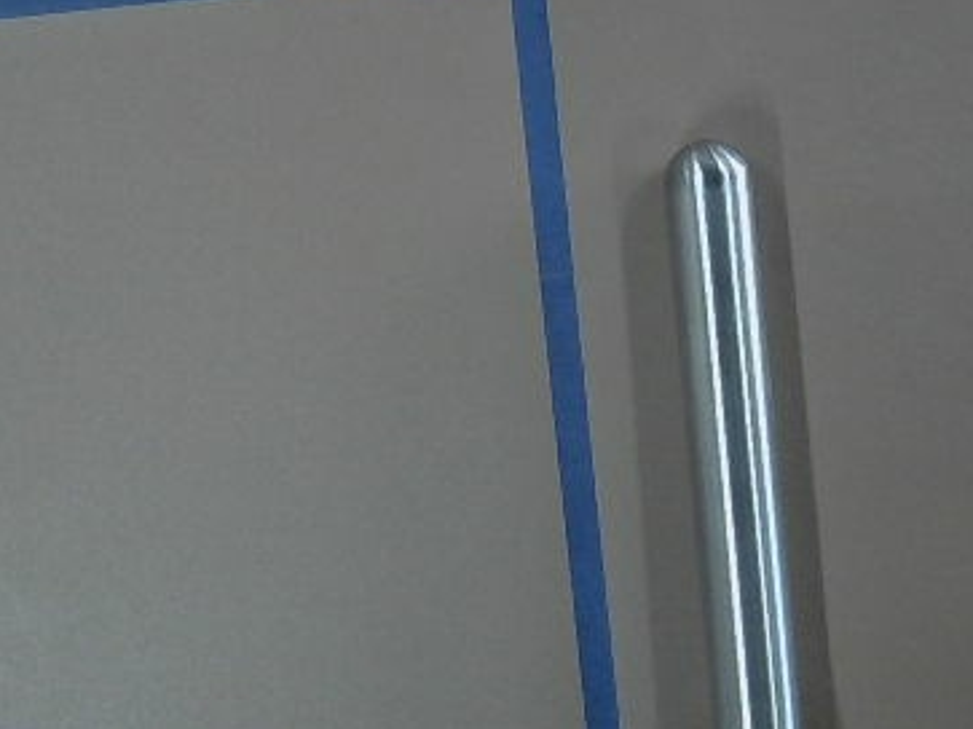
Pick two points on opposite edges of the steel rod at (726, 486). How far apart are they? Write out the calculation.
Actual size ≈ 2.4 cm
Edges: (696, 489), (782, 483)
Apparent size = sqrt((782 - 696)^2 + (489 - 483)^2) = 86 px
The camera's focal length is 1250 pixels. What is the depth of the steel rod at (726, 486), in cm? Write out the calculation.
Distance = focal length * actual size / apparent size = 1250 * 2.4 / 86 = 34.9 cm
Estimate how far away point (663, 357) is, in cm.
35.7
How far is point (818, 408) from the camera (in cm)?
35.8
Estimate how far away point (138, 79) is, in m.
0.350
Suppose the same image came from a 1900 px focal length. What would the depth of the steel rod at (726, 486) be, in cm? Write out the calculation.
Distance = focal length * actual size / apparent size = 1900 * 2.4 / 86 = 53.0 cm
